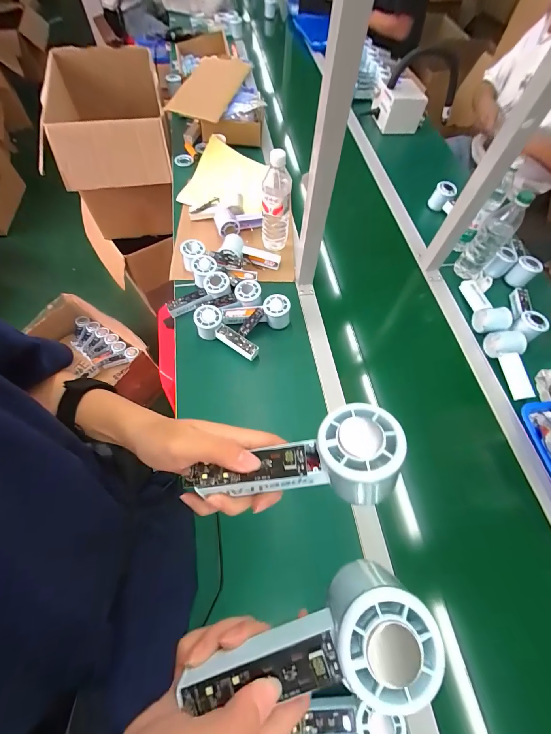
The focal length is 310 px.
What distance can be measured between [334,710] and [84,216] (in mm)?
1507

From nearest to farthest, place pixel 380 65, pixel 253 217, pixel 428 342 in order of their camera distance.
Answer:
pixel 253 217 → pixel 428 342 → pixel 380 65

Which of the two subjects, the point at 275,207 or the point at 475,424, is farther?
the point at 475,424

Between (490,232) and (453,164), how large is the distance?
0.633 meters

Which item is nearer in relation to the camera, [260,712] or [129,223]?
[260,712]

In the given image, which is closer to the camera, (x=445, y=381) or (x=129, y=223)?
(x=445, y=381)

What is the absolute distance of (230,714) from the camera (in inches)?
6.38

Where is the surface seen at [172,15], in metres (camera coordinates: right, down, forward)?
(-0.511, -1.735, 1.508)

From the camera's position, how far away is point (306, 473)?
21.7cm

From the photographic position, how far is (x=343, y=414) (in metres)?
0.225

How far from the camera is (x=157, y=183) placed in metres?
1.005

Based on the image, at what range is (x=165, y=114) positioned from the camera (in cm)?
94.1

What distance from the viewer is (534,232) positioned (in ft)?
5.314

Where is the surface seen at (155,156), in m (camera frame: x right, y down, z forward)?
(-0.372, -0.653, 0.947)

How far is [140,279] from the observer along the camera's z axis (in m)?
1.267

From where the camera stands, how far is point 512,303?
75.5 cm

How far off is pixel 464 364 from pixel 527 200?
1.619ft

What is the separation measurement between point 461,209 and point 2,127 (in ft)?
8.818

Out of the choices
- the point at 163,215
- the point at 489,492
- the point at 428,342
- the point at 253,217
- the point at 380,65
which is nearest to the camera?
the point at 253,217

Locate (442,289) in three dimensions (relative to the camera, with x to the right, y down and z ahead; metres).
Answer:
(0.425, -0.196, 0.776)

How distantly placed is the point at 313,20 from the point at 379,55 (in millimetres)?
418

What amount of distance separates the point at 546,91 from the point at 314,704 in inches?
37.40

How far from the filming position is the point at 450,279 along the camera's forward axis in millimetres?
797
